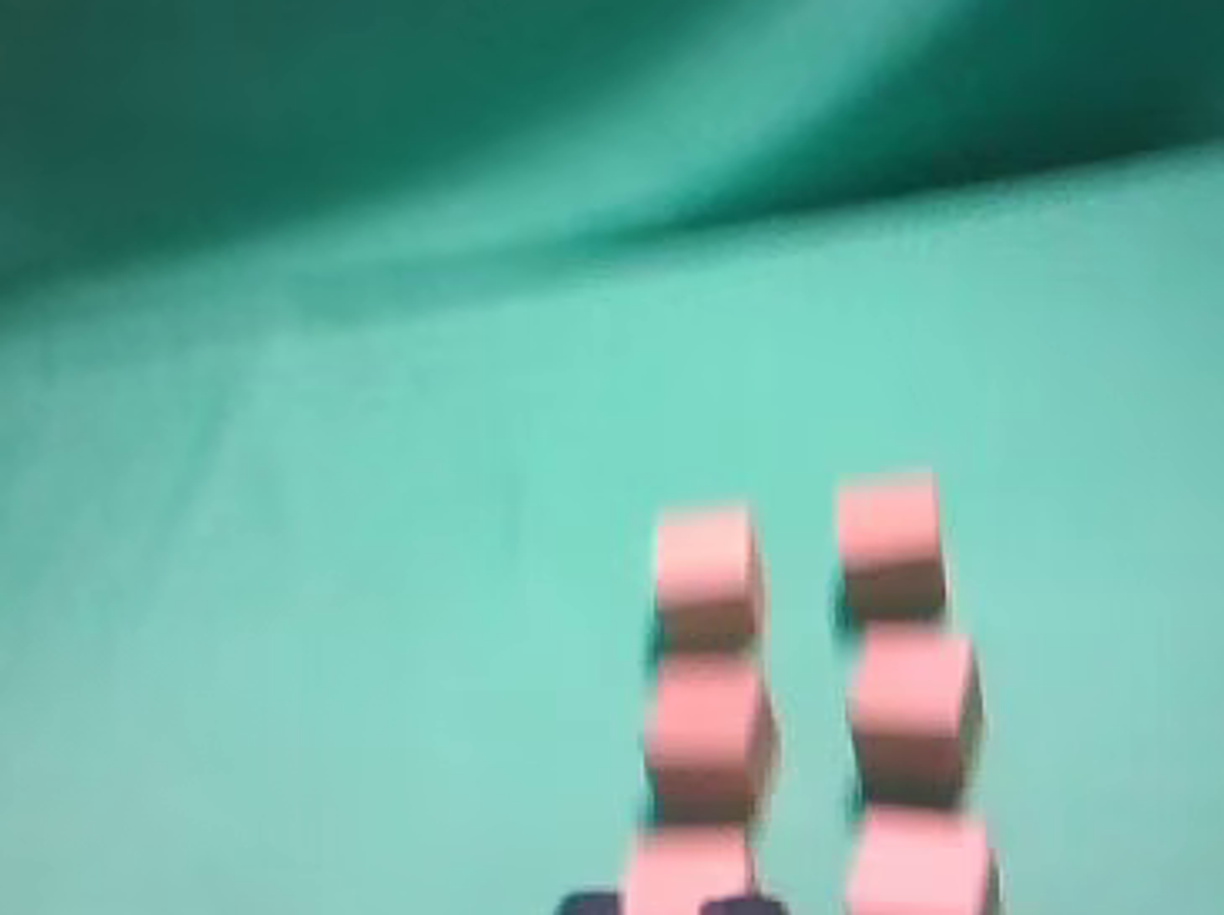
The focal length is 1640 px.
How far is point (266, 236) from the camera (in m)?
0.75
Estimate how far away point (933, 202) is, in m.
0.71
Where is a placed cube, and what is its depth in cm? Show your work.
Position in the image: (920, 896)
Edges: (846, 891), (997, 902)
Apparent size = √((997 − 846)² + (902 − 891)²) = 151 px
Physical size ≈ 3.5 cm
Distance from the camera = focal length × physical size ÷ apparent size = 1640 × 3.5 ÷ 151 = 38.0 cm
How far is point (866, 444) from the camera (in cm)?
57.8
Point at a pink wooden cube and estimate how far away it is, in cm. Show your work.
Position in the image: (883, 514)
Edges: (884, 476), (897, 616)
Apparent size = √((897 − 884)² + (616 − 476)²) = 141 px
Physical size ≈ 4.4 cm
Distance from the camera = focal length × physical size ÷ apparent size = 1640 × 4.4 ÷ 141 = 51.2 cm
